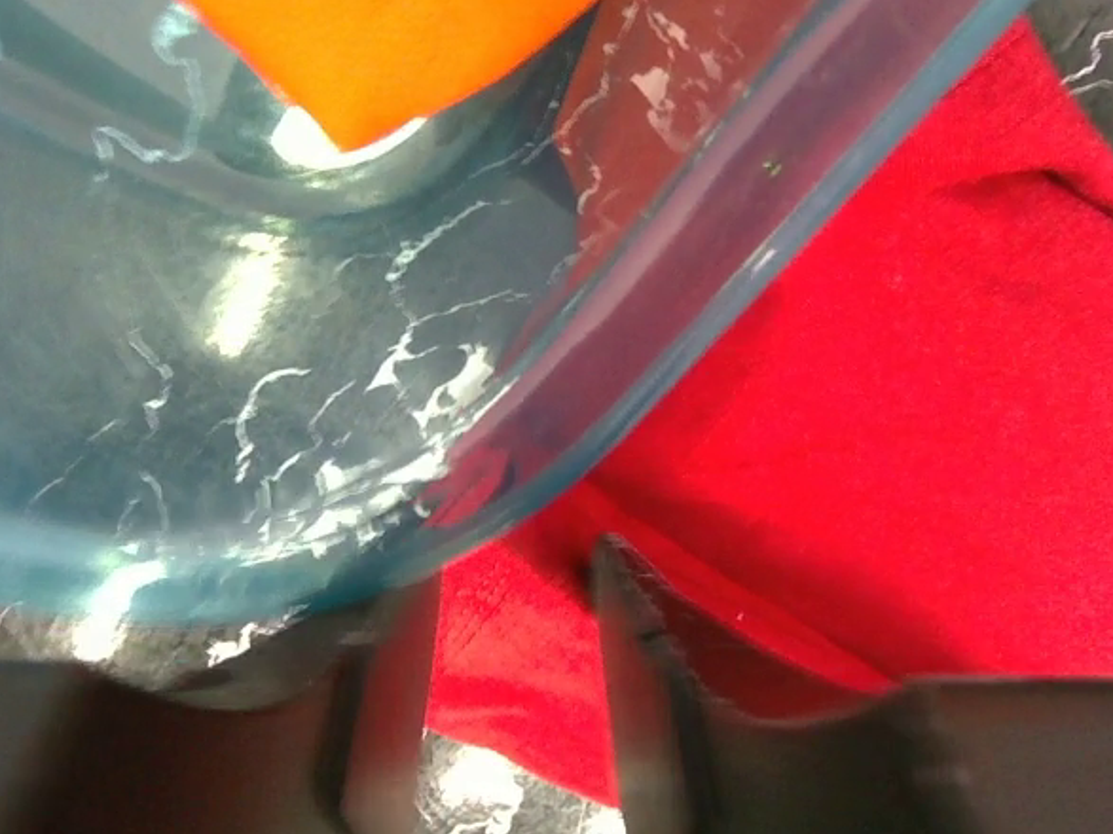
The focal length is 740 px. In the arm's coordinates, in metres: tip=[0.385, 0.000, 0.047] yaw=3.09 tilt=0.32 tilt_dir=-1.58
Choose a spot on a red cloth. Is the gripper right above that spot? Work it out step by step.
Red cloth: at (884, 480)
Spot straight below the gripper: (520, 467)
Error right in the picture ≈ 0.083 m
Error up in the picture ≈ 0.003 m
Picture right, in the arm's axes = (cos(yaw), sin(yaw)) = (cos(3.09), sin(3.09)) = (-0.999, 0.052)
Picture up, in the arm's axes = (-sin(yaw), cos(yaw)) = (-0.052, -0.999)
Move = error right · picture right + error up · picture up = 0.083 · (-0.999, 0.052) + 0.003 · (-0.052, -0.999) = (-0.083, 0.001) m
Target = tip + move = (0.385, 0.000) + (-0.083, 0.001) = (0.302, 0.001) m
Length of the move = √((-0.083)² + 0.001²) = 0.083 m
Lined up (within 0.02 m)? 0.083 ≥ 0.02, so no
